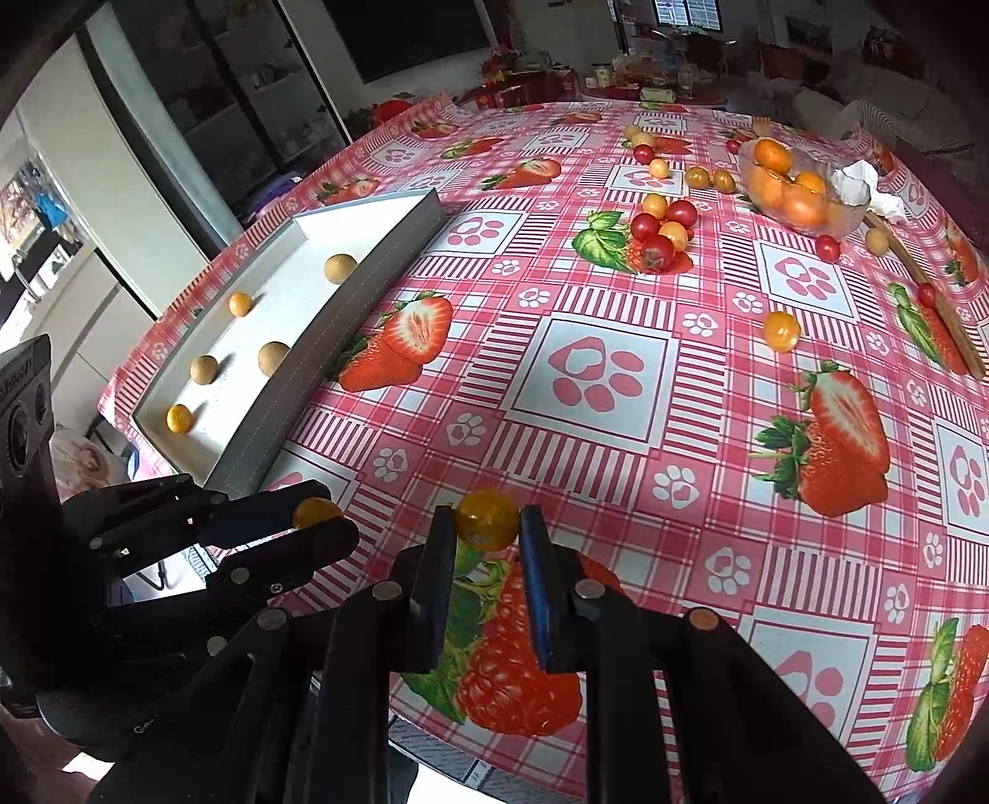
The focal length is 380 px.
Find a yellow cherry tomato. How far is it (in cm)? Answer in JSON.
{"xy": [486, 514], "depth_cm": 11.4}
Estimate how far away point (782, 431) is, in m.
0.13
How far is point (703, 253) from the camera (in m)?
0.20
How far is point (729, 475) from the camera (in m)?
0.13
